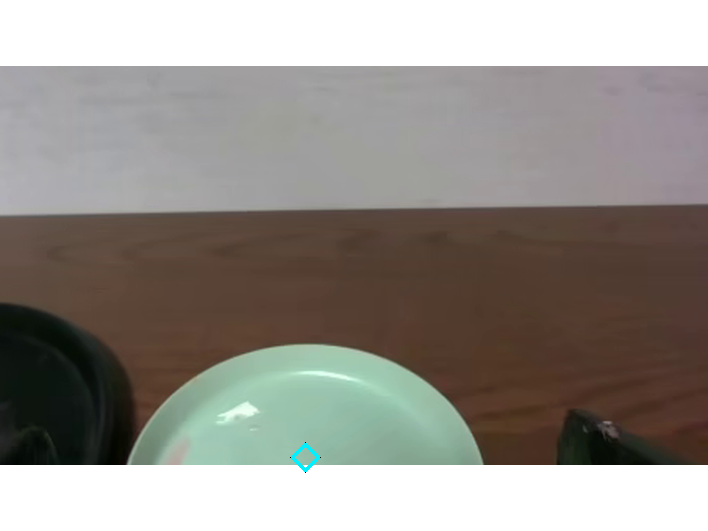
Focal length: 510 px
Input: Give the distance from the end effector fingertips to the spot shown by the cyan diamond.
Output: 21.0 centimetres
